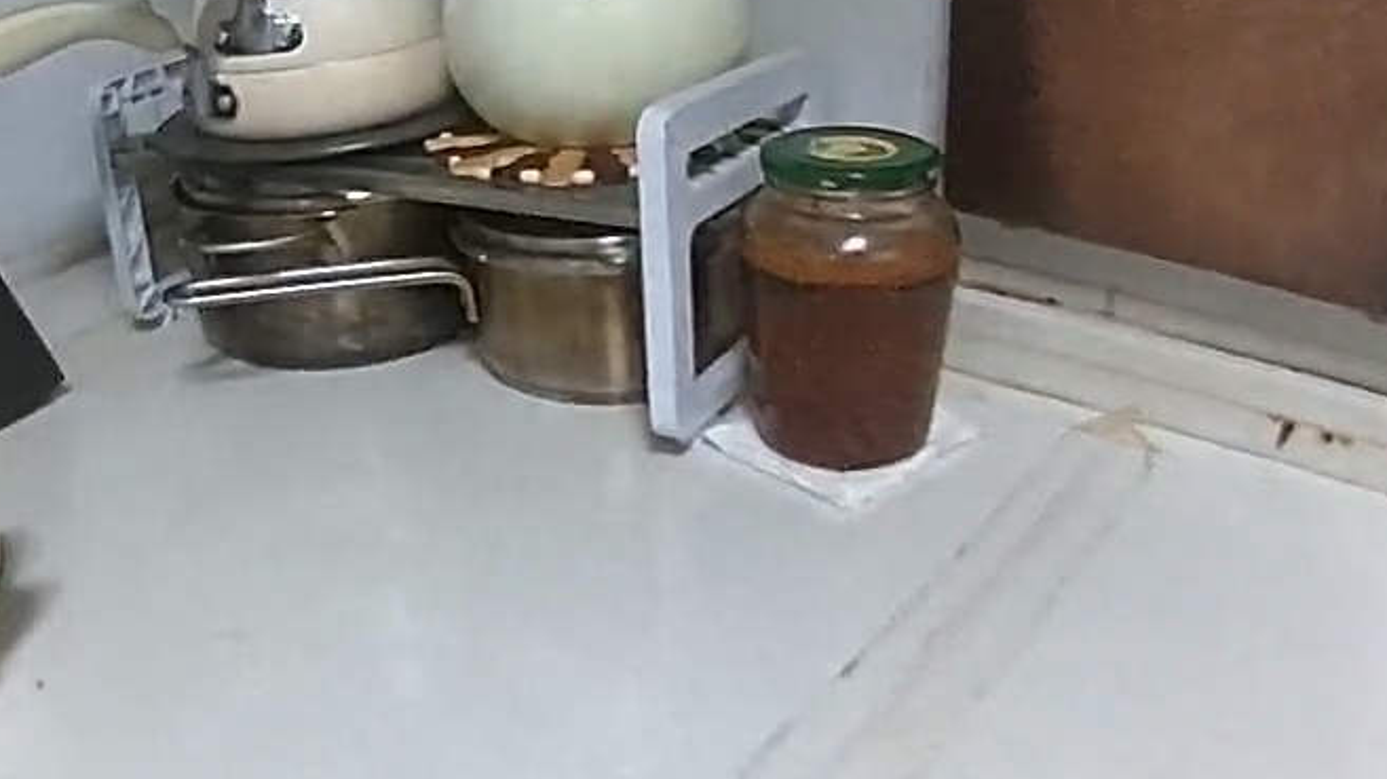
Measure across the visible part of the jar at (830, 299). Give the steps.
True size ~ 8.9 cm
Edges: (752, 299), (951, 299)
Size in the image = 951 - 752 = 199 px
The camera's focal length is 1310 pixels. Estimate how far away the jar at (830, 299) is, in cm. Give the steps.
Depth = focal length * true size / size in the image = 1310 * 8.9 / 199 = 58.6 cm
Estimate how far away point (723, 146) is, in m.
0.63
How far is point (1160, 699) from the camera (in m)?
0.44
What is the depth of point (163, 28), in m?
0.66
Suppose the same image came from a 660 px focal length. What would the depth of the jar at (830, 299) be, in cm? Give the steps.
Depth = focal length * true size / size in the image = 660 * 8.9 / 199 = 29.5 cm
